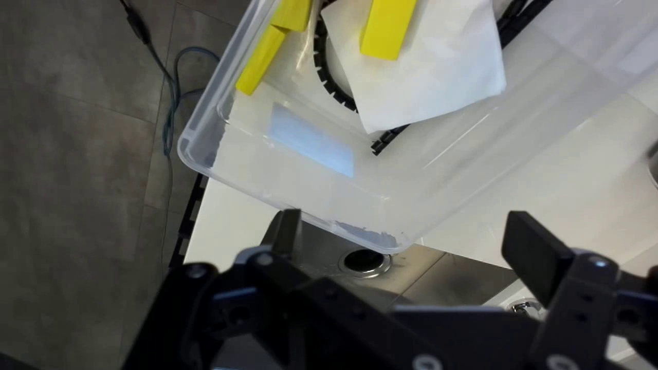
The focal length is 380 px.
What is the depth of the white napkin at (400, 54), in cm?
30.1
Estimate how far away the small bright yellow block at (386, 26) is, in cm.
28.5
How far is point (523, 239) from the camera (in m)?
0.14
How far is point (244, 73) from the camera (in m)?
0.30
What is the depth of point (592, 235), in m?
0.51
